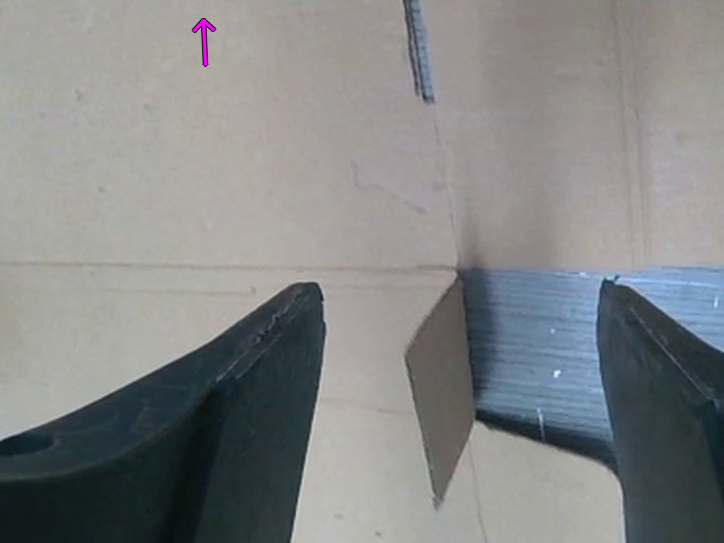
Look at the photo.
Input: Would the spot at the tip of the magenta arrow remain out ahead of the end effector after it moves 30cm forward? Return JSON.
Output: {"result": false}
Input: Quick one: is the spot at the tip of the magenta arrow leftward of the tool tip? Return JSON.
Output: {"result": true}
